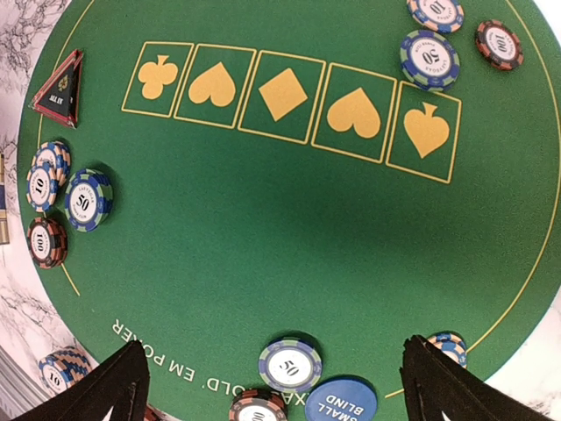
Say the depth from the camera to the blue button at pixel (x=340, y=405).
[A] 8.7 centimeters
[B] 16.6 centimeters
B
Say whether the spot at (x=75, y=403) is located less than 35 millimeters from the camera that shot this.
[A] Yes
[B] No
B
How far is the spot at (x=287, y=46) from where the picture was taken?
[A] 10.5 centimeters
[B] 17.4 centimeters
B
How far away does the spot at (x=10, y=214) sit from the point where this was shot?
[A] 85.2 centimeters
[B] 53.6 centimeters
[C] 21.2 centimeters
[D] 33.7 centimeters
C
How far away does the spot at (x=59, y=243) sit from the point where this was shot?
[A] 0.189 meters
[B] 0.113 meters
A
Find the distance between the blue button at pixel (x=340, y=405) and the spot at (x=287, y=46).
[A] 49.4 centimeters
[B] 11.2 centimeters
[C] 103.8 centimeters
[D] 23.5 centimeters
D
